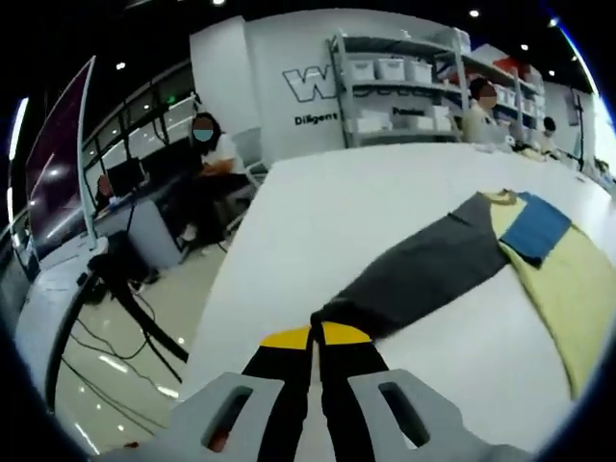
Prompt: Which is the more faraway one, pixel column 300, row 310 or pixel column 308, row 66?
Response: pixel column 308, row 66

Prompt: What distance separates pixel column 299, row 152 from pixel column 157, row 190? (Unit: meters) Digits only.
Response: 1.72

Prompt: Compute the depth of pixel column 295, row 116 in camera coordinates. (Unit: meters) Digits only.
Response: 2.23

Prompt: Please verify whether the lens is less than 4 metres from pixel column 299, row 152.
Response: Yes.

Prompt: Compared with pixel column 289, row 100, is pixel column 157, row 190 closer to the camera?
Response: Yes.

